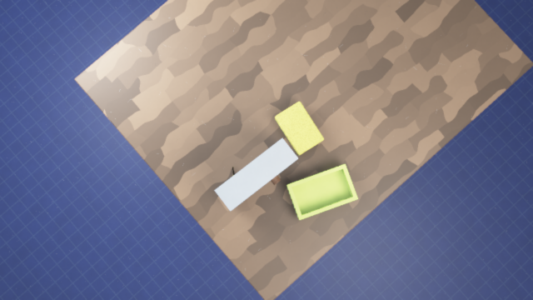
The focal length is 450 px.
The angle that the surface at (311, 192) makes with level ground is 0 deg.
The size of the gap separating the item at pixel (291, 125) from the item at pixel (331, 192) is 58 mm.
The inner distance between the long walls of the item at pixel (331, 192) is 72 mm.
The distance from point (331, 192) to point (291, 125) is 191 mm.
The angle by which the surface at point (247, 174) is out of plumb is 90 deg.
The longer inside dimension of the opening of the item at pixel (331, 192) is 132 mm.
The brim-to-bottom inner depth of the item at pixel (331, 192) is 26 mm.
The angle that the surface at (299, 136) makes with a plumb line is 90 deg.
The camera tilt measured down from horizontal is 86 deg.
